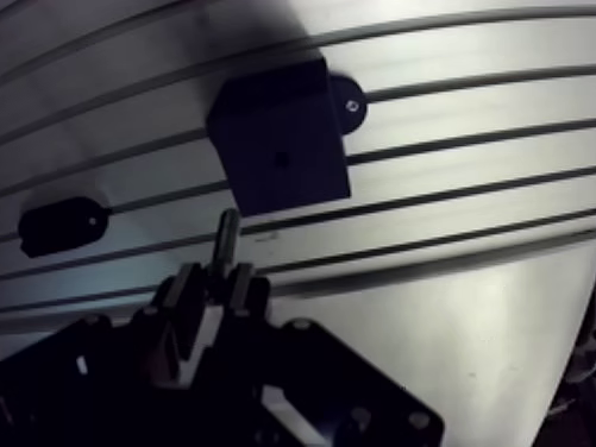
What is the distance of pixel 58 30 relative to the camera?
0.285 m

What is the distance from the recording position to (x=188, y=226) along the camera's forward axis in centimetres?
39.9

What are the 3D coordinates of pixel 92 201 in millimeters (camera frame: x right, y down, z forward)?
(-184, -21, 380)

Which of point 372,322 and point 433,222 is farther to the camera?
point 372,322

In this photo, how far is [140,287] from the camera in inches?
17.84

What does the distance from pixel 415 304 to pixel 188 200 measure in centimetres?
24.1

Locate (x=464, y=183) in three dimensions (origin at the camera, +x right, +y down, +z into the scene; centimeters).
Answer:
(14.0, -3.4, 36.7)

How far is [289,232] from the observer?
402 millimetres

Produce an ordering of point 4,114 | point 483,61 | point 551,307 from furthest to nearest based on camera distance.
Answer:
point 551,307, point 4,114, point 483,61

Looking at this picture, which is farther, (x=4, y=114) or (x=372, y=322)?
(x=372, y=322)

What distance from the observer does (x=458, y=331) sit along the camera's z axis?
0.467 m

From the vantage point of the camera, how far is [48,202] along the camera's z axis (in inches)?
15.08

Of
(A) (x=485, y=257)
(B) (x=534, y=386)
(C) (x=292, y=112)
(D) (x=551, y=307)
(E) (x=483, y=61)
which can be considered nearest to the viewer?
(C) (x=292, y=112)

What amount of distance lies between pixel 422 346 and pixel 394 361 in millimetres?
40

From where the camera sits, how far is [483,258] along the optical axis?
1.352 feet

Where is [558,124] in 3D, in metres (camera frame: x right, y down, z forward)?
(0.220, -0.085, 0.334)

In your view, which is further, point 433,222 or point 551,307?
point 551,307

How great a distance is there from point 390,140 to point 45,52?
11.07 inches

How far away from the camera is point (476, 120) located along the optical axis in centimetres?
33.1

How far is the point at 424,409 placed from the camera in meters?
0.096

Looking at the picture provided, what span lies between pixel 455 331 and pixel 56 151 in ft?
1.427

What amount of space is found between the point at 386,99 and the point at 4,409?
307mm

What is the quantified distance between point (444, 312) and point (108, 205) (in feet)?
1.132
